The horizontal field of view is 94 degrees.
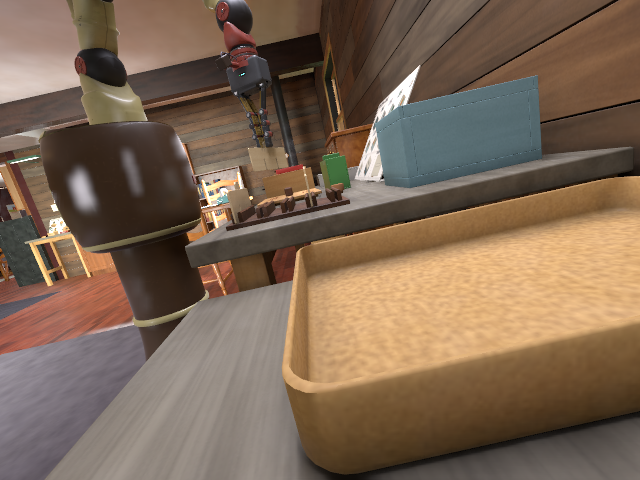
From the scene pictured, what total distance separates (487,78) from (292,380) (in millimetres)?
838

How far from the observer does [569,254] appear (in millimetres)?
302

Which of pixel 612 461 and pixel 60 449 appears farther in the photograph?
pixel 60 449

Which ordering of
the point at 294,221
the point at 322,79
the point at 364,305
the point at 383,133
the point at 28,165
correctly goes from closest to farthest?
the point at 364,305
the point at 294,221
the point at 383,133
the point at 322,79
the point at 28,165

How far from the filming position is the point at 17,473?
111.3 centimetres

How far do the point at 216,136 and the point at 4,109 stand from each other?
2476 millimetres

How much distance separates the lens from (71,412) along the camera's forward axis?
1.410m

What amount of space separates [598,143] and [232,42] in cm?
73.2

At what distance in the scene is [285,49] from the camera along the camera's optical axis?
3231mm

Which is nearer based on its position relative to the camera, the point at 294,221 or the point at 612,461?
the point at 612,461

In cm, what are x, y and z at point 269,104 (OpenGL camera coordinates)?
(-84.3, 226.2, -493.9)

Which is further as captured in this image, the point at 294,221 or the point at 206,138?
the point at 206,138

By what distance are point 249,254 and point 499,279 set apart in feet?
1.020

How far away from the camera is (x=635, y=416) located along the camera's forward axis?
0.137 metres

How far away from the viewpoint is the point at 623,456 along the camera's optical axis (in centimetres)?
12.2

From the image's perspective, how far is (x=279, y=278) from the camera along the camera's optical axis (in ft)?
8.896

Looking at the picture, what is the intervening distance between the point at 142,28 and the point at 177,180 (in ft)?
7.973

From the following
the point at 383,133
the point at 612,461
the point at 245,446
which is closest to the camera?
the point at 612,461

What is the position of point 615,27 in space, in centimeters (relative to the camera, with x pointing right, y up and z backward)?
(42.0, 30.2, -42.0)

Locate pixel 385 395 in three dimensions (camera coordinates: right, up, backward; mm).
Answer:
(28, -67, -127)

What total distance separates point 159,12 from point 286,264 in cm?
236.3

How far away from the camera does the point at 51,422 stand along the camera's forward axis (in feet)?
4.492

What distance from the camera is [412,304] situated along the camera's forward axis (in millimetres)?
272
